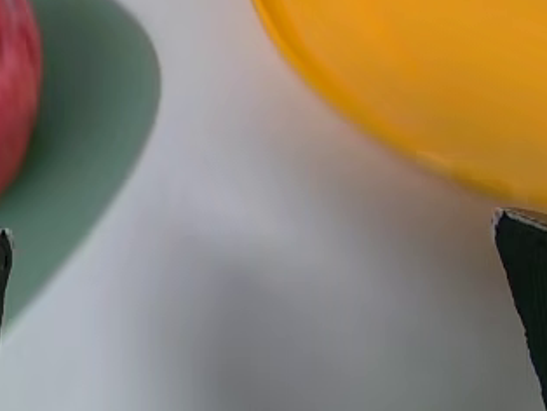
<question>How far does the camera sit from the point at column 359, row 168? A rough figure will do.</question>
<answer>0.19 metres, roughly.</answer>
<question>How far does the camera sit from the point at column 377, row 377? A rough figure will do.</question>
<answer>0.16 metres, roughly.</answer>
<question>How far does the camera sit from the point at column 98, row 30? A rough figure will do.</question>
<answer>0.22 metres, roughly.</answer>
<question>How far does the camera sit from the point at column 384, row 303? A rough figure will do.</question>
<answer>0.17 metres, roughly.</answer>
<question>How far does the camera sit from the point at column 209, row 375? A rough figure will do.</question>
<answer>0.16 metres, roughly.</answer>
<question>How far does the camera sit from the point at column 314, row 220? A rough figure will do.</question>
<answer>0.18 metres, roughly.</answer>
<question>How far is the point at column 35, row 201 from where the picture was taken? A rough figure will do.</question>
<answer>It's 0.18 metres away.</answer>
